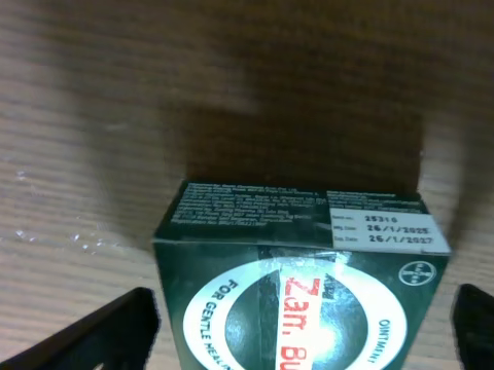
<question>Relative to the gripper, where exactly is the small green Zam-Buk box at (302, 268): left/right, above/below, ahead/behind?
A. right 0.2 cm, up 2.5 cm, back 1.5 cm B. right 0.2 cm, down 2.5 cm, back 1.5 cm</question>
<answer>A</answer>
